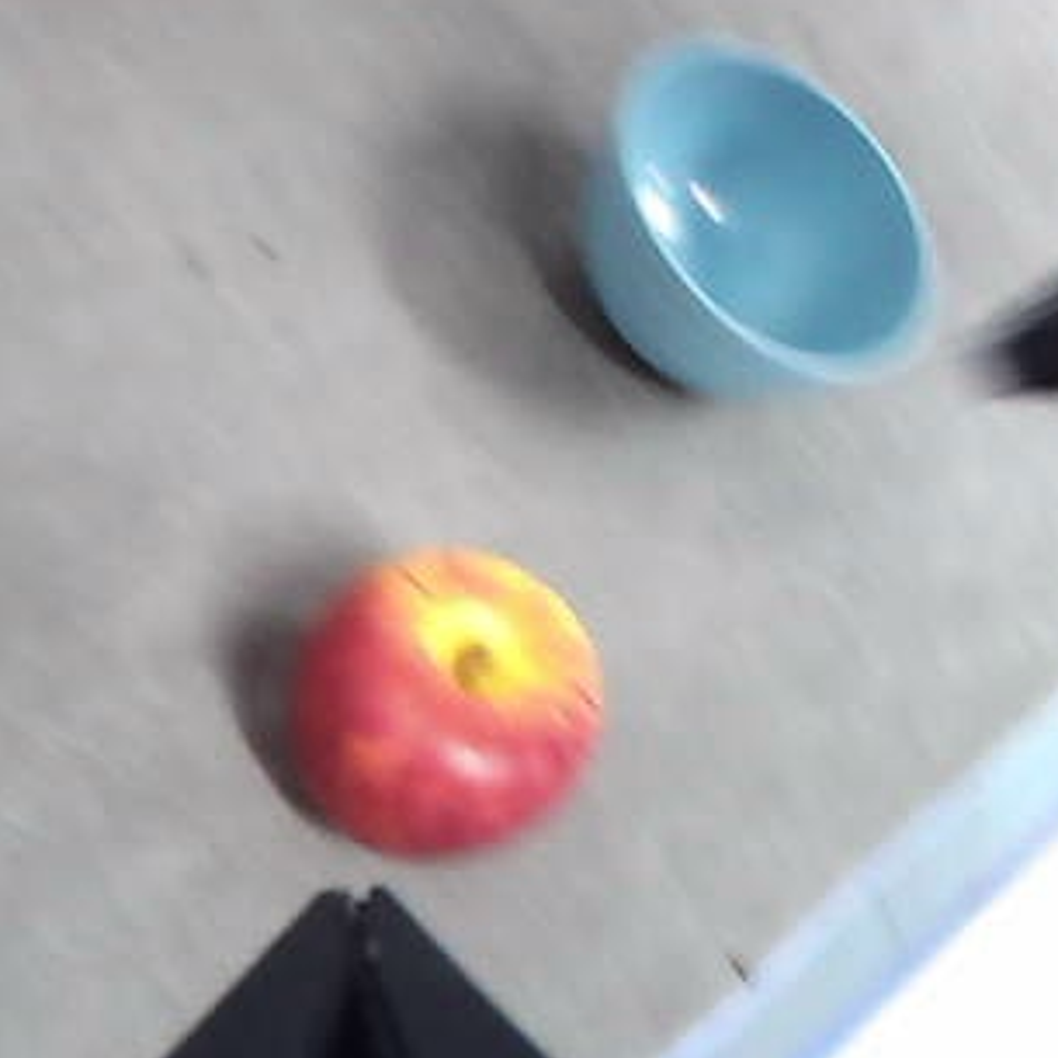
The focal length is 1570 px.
Question: Please compute the straight-line distance between the bowl at column 768, row 213 and the apple at column 449, row 698. Measure in cm. Say it as you would aloud.
Answer: Twenty-six centimetres

Question: I need the width of the apple at column 449, row 698. Measure in cm. Say it as you would aloud.
Answer: Eight centimetres

Question: What's the distance from my viewpoint to the bowl at column 768, row 213 in cm? Say it as you would aloud.
Answer: Fifty-four centimetres

Question: how far away is the apple at column 449, row 698 from the camera in this shot
Measure in cm. Say it as you would aloud.
Answer: Thirty-eight centimetres

